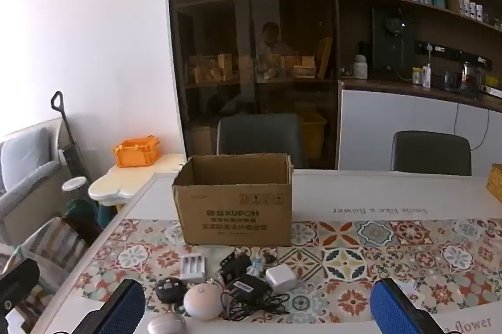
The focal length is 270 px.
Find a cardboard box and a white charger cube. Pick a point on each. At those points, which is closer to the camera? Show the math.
Cardboard box: pixel (234, 199), depth ≈ 50.4 cm
White charger cube: pixel (281, 279), depth ≈ 45.4 cm
Comparison: 45.4 < 50.4
Closer to the camera: white charger cube
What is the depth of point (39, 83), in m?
1.640
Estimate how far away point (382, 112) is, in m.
1.165
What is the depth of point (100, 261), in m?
0.545
